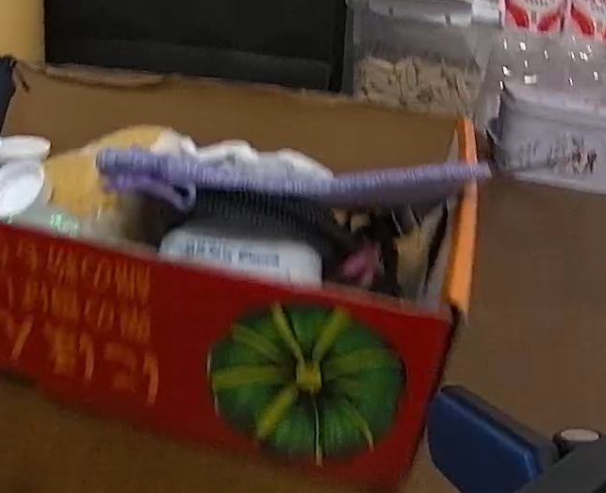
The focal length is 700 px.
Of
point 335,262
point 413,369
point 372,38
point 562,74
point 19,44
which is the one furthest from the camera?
point 562,74

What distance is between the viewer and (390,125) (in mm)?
395

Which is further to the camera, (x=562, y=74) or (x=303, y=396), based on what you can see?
(x=562, y=74)

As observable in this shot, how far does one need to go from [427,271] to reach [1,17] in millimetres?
357

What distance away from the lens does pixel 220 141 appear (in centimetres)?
42.4

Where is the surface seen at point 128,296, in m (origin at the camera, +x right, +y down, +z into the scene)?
(-0.052, 0.015, 0.205)

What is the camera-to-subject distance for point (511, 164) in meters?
0.529

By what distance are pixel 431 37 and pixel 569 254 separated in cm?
19.6

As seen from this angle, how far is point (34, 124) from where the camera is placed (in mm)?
451

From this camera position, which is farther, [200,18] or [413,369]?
[200,18]

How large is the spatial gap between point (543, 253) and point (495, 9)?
19.2 centimetres

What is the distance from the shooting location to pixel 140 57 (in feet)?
1.852

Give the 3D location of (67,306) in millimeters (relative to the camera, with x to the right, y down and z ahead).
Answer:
(-74, 20, 213)

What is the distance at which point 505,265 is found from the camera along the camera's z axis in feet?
1.268

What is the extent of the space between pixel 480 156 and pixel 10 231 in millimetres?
431

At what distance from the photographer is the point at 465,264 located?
212mm

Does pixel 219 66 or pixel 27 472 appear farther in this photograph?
pixel 219 66

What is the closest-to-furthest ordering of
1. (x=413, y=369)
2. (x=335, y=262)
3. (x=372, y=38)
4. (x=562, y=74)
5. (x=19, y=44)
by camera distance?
(x=413, y=369) → (x=335, y=262) → (x=19, y=44) → (x=372, y=38) → (x=562, y=74)

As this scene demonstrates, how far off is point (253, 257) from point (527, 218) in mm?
262

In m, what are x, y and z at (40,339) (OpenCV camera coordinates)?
(-0.087, 0.032, 0.223)

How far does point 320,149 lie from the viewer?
0.409 m

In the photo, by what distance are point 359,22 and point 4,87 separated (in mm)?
292

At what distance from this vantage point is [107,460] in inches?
8.51
